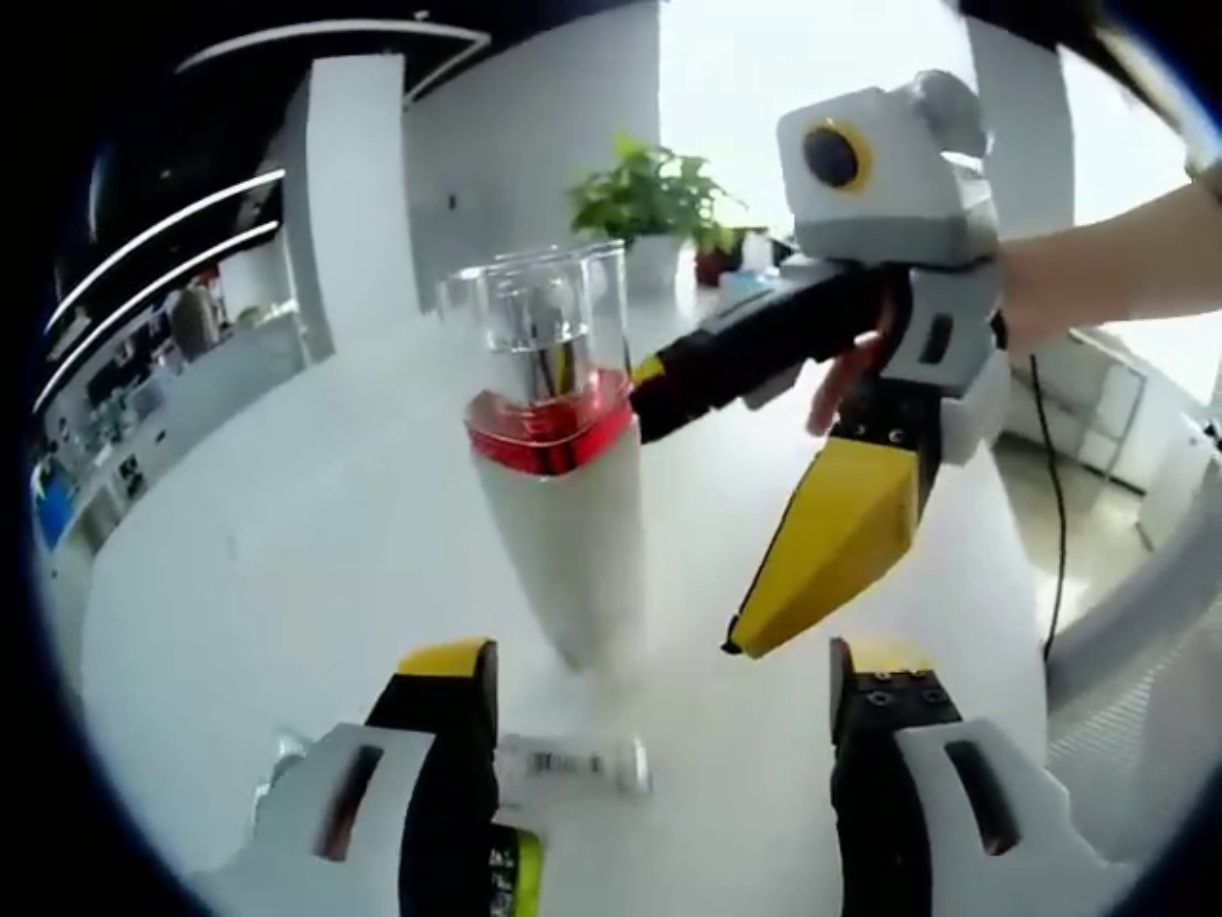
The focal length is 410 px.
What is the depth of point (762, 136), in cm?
153.0
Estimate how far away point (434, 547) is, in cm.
23.1
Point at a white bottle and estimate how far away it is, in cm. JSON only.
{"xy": [548, 421], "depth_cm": 8.9}
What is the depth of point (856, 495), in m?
0.079
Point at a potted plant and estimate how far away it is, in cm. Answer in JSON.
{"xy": [652, 201], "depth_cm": 68.6}
